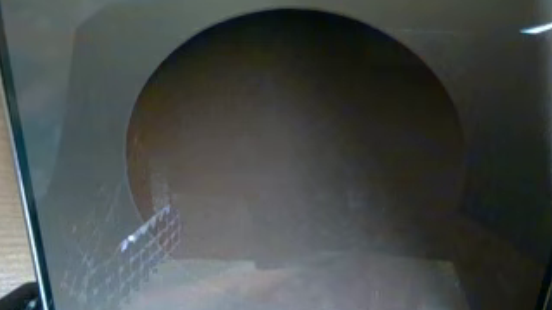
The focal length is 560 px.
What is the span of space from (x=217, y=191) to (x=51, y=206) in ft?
0.086

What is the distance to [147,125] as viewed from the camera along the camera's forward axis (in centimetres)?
8.3

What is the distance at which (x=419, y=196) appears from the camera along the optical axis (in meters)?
0.085

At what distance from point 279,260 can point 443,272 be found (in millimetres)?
27

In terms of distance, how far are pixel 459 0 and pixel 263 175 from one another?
3.7 centimetres

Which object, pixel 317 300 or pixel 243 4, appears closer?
pixel 243 4

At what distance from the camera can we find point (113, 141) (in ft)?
0.276

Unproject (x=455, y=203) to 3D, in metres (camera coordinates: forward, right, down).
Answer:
(0.086, 0.027, 0.007)

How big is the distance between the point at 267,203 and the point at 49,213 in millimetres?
34

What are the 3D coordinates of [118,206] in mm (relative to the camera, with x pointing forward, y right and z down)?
(89, -24, 8)

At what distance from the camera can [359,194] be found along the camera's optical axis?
0.282ft

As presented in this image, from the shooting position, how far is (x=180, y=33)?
76 millimetres

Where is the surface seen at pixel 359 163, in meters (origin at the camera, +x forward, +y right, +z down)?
(0.084, 0.012, 0.001)

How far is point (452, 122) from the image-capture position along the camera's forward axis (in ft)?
0.262

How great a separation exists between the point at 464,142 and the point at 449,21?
18mm

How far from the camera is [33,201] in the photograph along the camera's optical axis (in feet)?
0.290

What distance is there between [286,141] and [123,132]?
24mm

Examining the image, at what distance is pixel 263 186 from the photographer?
0.283ft

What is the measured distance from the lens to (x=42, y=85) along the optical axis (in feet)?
0.262
